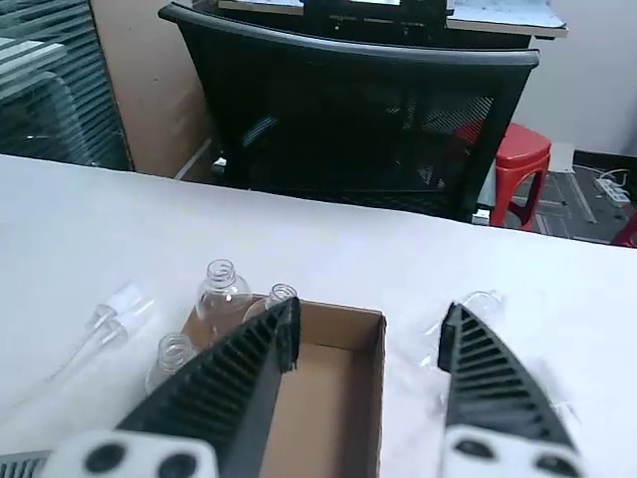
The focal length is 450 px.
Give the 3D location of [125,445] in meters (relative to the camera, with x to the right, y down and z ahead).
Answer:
(-0.033, 0.034, 0.074)

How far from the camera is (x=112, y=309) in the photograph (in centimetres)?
41.0

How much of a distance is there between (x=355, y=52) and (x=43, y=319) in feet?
1.65

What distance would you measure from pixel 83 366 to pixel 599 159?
7.497ft

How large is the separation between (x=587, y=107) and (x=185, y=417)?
230.1cm

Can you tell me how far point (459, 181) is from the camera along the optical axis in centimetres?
79.7

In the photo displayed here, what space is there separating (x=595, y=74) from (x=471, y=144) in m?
1.54

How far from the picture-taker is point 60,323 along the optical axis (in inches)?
15.58

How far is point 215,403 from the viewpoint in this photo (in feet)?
0.29

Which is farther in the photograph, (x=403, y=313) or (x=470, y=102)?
(x=470, y=102)

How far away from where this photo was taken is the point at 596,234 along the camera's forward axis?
1.67m

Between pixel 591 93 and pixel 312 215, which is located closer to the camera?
pixel 312 215

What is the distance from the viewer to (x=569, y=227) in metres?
1.69

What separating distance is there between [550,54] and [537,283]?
1.76 metres

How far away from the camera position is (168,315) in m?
0.41

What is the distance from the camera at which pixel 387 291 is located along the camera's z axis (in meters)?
0.45

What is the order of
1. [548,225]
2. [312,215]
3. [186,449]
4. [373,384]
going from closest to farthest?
[186,449], [373,384], [312,215], [548,225]

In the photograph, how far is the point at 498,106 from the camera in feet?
2.21

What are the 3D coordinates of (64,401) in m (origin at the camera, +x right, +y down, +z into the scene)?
(-0.201, 0.123, 0.341)

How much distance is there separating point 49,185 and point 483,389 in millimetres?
606

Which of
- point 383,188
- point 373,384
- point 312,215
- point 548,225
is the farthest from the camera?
point 548,225

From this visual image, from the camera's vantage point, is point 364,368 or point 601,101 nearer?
point 364,368

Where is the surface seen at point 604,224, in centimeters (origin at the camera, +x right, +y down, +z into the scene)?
(104.9, -5.7, 171.7)
